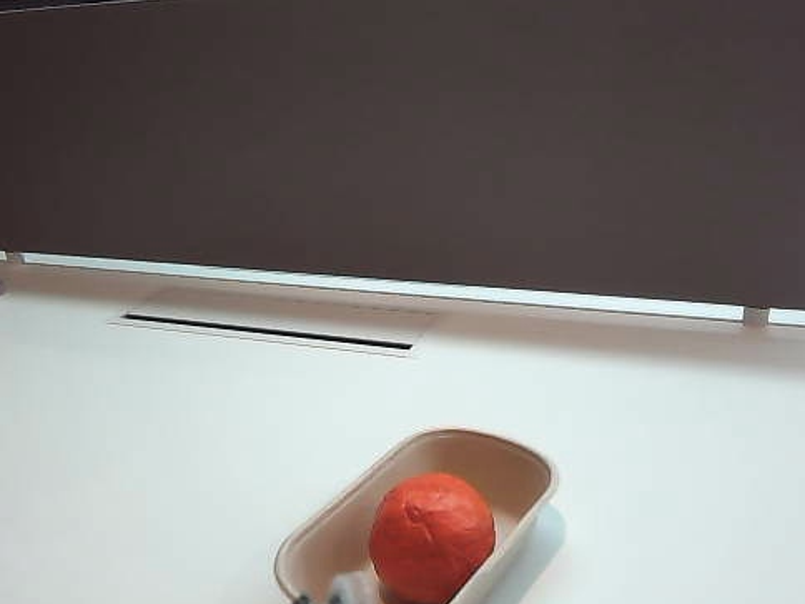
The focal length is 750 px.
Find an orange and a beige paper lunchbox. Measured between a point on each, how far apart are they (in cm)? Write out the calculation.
Orange: at (431, 533), depth ≈ 41.1 cm
Beige paper lunchbox: at (506, 471), depth ≈ 51.2 cm
Offset in the image plane ≈ 5.7 cm
Depth offset = 51.2 - 41.1 = 10.1 cm
Straight-line distance = √(offset in the image plane² + depth offset²) = √(5.7² + 10.1²) = 11.6 cm
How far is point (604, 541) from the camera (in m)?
0.486
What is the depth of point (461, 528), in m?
0.414
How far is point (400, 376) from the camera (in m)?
0.716
